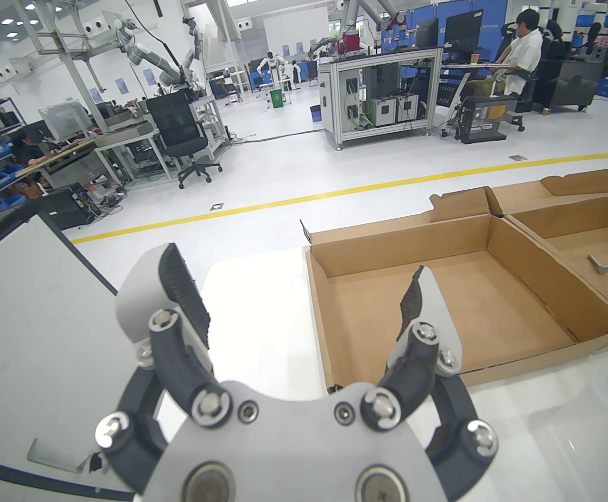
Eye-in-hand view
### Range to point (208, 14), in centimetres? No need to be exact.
401 centimetres.

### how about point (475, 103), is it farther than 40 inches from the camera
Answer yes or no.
Yes.

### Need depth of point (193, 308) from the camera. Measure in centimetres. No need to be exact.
10 centimetres.

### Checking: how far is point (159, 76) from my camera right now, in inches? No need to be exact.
111 inches.

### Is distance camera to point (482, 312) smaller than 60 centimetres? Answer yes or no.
Yes.

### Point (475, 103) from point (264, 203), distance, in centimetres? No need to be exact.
253 centimetres.

